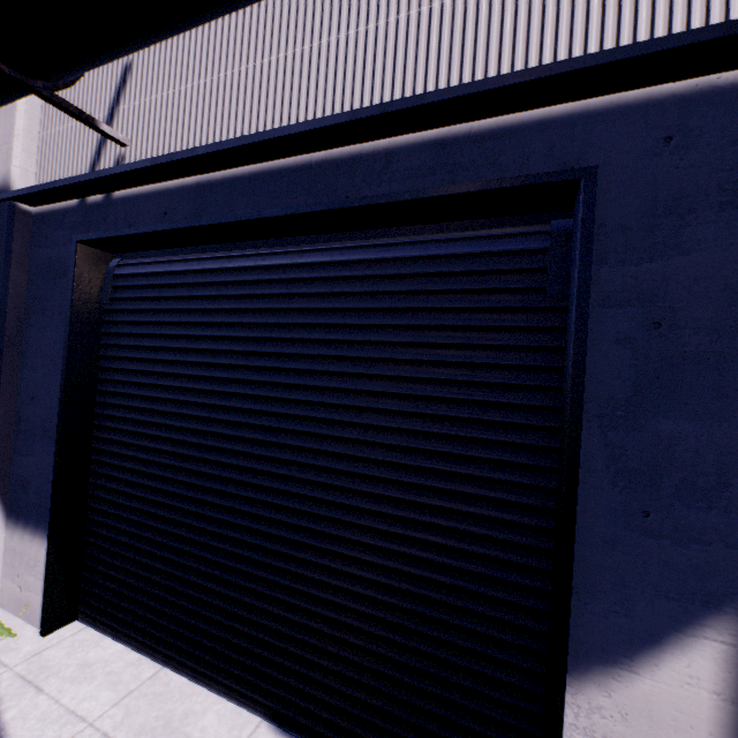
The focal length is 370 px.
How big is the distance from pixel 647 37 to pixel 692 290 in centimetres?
150

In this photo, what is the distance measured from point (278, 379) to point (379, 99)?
240 centimetres

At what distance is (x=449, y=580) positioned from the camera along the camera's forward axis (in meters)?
2.72

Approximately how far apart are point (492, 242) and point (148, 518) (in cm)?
433

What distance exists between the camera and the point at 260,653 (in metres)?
3.34

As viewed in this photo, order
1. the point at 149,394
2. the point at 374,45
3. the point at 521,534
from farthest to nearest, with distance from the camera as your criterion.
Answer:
the point at 149,394, the point at 374,45, the point at 521,534

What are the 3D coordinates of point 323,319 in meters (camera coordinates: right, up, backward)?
(-0.40, 0.43, -3.23)

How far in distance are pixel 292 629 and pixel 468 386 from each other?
2.60 m

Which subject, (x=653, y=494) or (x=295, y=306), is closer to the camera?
(x=653, y=494)

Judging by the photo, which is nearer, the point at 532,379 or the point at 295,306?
the point at 532,379

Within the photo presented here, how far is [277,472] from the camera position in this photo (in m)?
3.35

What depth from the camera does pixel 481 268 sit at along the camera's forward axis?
2725 mm

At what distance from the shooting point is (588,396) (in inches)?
85.7

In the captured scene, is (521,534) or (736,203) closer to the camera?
(736,203)

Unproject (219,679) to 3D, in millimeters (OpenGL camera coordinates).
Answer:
(-1417, -2949, -3502)

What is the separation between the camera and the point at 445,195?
2.51 metres

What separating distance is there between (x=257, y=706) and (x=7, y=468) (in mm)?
4018

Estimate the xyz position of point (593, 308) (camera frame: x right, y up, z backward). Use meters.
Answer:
(1.33, 0.36, -2.19)

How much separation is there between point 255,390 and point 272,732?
2949 millimetres

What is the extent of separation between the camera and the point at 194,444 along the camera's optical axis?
3752 mm

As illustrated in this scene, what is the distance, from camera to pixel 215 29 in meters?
3.48

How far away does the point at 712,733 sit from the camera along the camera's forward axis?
6.23 ft

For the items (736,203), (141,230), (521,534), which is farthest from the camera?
(141,230)
